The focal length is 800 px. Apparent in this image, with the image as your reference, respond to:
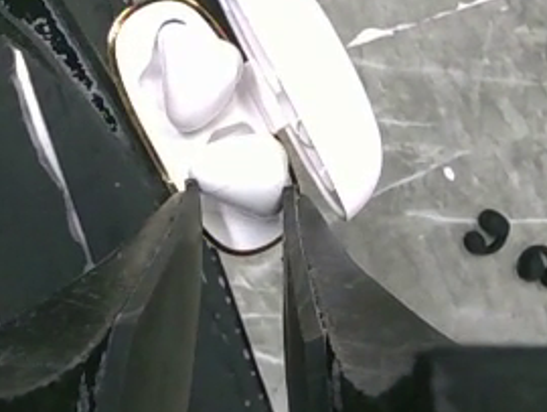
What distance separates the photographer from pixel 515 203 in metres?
0.451

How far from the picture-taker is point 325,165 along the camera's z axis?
0.141 meters

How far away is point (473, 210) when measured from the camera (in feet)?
1.468

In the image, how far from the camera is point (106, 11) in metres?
0.407

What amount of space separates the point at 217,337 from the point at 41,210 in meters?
0.115

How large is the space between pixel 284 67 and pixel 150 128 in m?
0.028

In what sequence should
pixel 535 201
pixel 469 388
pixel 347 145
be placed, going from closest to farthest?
pixel 469 388, pixel 347 145, pixel 535 201

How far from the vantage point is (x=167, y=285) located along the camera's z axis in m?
0.110

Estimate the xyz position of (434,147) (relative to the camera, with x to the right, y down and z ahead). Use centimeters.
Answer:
(8.9, -3.3, 44.0)

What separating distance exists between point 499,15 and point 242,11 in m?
0.333

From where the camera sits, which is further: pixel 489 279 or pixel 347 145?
pixel 489 279

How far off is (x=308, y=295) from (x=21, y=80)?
1.113 ft

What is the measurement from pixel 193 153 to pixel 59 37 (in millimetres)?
34

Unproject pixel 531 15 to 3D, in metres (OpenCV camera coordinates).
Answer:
(0.145, -0.107, 0.439)

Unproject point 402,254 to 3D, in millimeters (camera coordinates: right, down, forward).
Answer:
(71, 26, 445)

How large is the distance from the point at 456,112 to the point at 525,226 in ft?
0.248

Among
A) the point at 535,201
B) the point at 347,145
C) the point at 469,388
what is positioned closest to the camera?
the point at 469,388

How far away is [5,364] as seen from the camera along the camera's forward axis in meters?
0.074

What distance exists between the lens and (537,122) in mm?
447

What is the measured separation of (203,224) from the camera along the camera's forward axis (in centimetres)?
15.3

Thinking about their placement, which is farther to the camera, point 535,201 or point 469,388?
point 535,201

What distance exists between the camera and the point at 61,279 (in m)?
0.416
